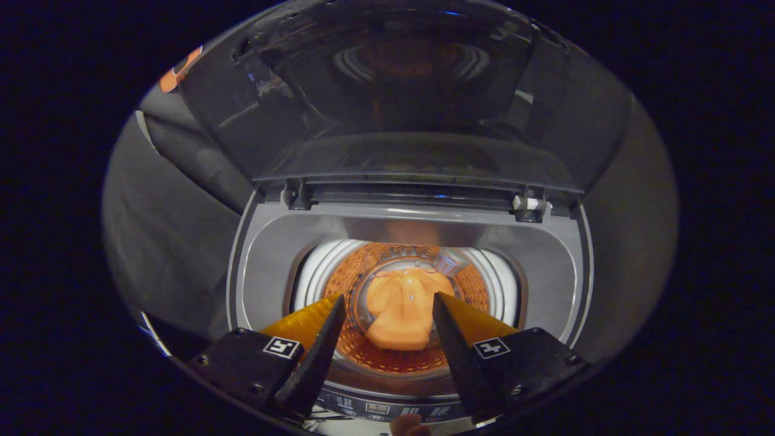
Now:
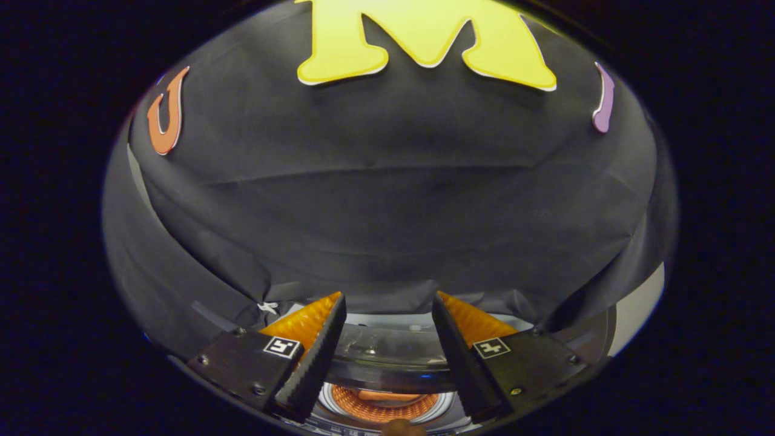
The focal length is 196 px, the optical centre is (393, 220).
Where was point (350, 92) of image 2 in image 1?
out of view
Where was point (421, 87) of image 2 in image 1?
out of view
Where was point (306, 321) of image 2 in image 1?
on the gripper
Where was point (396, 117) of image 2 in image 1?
out of view
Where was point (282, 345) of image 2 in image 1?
on the gripper
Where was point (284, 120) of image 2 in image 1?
out of view
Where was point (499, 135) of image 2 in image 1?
out of view
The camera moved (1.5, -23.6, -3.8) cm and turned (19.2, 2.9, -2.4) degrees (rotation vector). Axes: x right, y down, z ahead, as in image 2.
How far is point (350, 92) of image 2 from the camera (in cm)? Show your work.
Match in image 1: out of view, so can't triangulate
Estimated depth ≈ 21.8 cm
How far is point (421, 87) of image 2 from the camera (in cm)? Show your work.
Match in image 1: out of view, so can't triangulate
Estimated depth ≈ 20.9 cm
